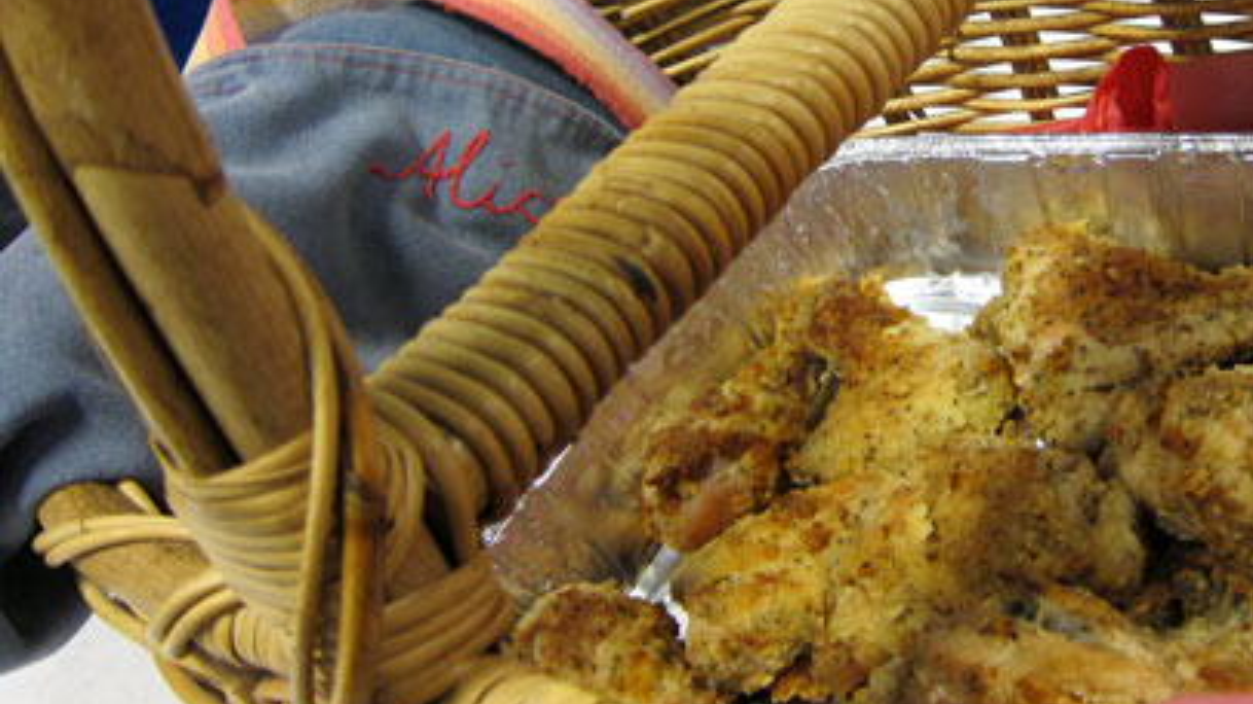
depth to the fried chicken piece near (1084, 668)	365 millimeters
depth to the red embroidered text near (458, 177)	535 millimeters
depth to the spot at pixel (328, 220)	501 millimeters
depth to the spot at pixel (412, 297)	516 millimeters
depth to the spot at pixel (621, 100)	574 millimeters
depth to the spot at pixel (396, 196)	523 millimeters
